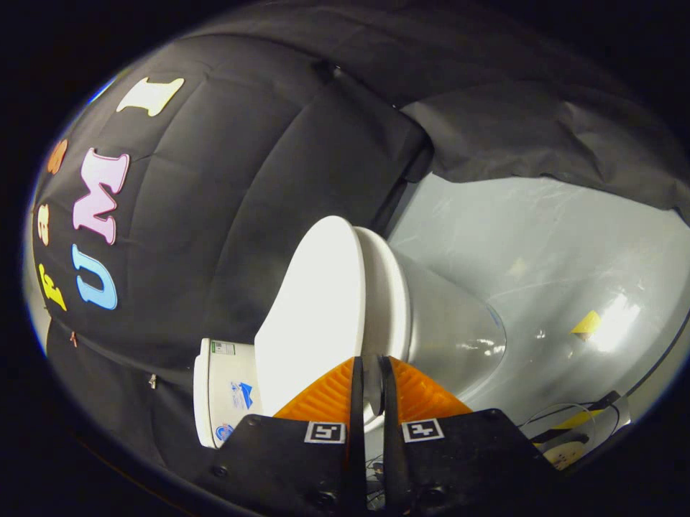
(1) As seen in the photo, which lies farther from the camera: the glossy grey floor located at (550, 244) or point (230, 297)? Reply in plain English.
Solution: It would be point (230, 297).
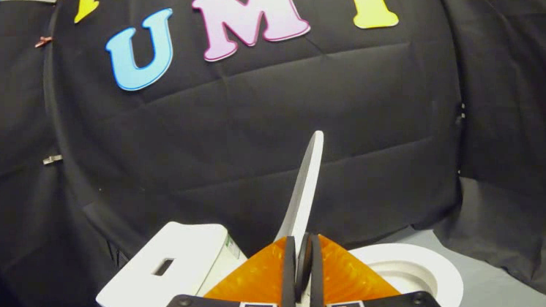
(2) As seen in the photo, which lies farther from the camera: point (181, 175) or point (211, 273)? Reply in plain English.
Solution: It would be point (181, 175).
